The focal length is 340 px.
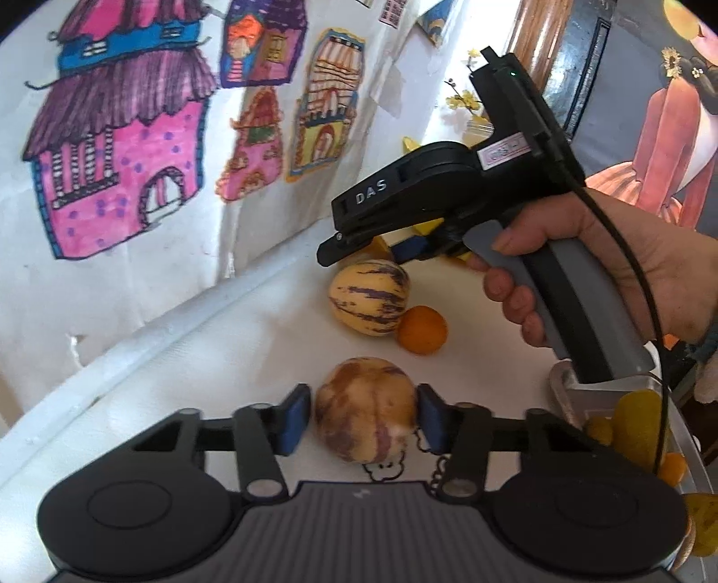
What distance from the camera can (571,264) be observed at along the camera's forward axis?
0.149m

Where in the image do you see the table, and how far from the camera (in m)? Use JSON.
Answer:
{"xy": [234, 359], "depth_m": 0.173}

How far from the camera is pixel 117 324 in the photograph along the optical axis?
0.361 ft

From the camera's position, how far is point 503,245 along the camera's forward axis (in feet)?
0.555

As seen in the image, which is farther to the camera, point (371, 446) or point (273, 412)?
point (371, 446)

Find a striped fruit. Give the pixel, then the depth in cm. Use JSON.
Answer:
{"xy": [366, 411], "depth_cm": 13.0}

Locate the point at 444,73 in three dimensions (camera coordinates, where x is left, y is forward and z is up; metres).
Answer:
(-0.106, 0.338, 0.305)

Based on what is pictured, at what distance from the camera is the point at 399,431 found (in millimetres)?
130

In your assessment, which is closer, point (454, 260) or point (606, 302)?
point (606, 302)

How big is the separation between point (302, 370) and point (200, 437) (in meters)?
0.102

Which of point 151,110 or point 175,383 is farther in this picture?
point 175,383

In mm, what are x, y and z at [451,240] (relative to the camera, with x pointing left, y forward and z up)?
(-64, 226, 50)

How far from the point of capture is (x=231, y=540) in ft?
0.139

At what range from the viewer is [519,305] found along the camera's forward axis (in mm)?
173

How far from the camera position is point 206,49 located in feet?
0.286

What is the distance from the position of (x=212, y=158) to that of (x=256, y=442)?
11.7 cm

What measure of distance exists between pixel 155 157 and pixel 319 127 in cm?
11.8

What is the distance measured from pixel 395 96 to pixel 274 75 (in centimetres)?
20.3

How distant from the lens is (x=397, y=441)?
0.131m
